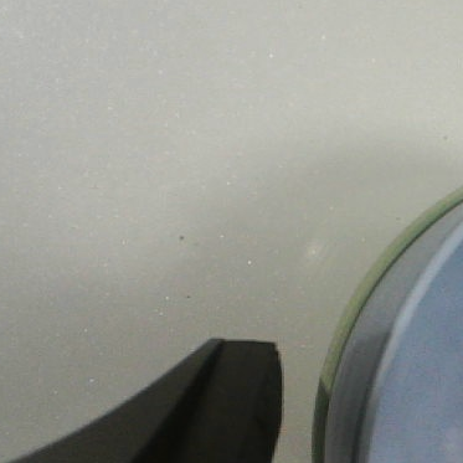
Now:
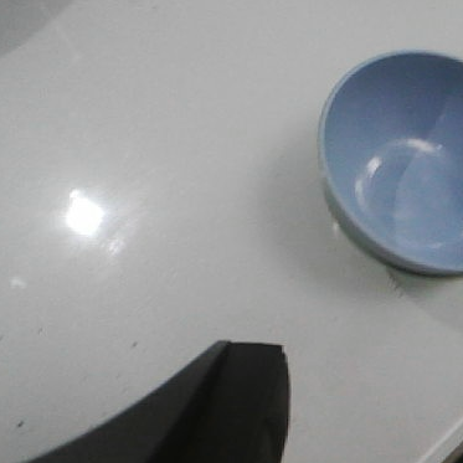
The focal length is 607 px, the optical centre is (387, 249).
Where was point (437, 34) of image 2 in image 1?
out of view
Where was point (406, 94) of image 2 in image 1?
out of view
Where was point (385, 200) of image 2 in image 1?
[424, 437]
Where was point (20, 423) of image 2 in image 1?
out of view
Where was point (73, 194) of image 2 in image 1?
out of view
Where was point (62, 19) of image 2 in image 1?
out of view
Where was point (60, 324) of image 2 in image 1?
out of view
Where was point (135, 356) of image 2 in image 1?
out of view
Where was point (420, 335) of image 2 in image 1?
out of view
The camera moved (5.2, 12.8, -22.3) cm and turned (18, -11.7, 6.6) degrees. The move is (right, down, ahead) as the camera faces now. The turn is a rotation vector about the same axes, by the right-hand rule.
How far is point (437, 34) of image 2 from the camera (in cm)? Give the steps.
Match in image 1: out of view, so can't triangulate
Depth by eye ≈ 43.2 cm
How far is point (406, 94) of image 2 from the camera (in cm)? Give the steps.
Match in image 1: out of view, so can't triangulate
Depth by eye ≈ 36.7 cm
